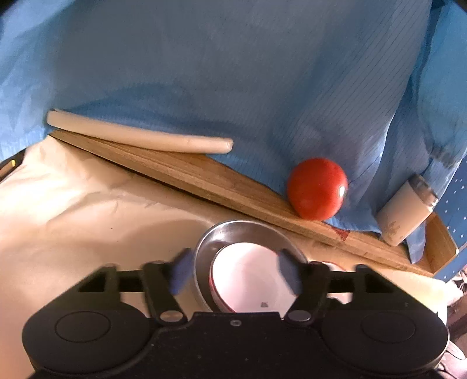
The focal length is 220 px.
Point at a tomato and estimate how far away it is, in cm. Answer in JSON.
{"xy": [317, 188], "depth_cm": 21.5}
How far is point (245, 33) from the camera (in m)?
0.175
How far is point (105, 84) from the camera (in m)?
0.189
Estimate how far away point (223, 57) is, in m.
0.195
